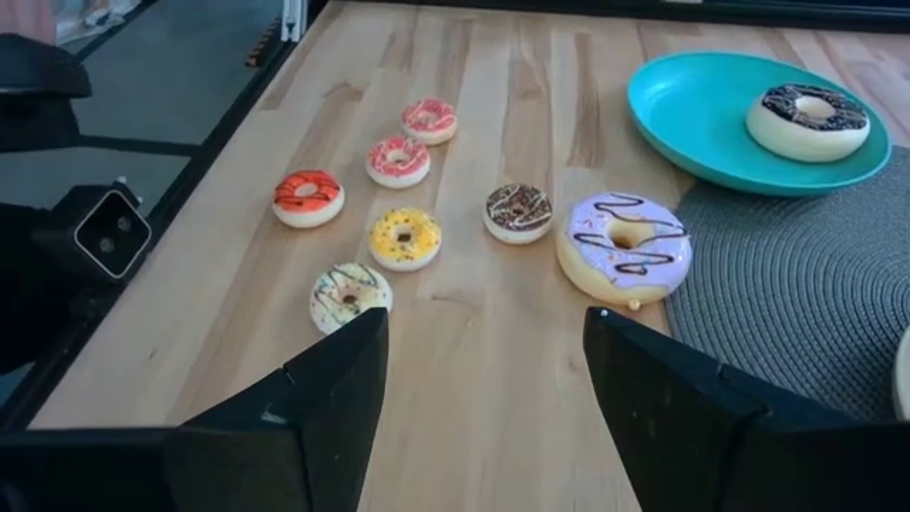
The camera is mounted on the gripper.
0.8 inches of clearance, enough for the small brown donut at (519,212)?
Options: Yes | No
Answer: No
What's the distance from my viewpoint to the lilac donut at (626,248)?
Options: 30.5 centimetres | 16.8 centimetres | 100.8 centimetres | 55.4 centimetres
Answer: 30.5 centimetres
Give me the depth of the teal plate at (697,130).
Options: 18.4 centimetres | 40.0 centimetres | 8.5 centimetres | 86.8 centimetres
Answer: 40.0 centimetres
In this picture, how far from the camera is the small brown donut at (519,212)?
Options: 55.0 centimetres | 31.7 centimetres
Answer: 31.7 centimetres
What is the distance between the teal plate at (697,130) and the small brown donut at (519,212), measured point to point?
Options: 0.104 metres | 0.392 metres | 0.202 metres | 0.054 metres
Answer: 0.202 metres
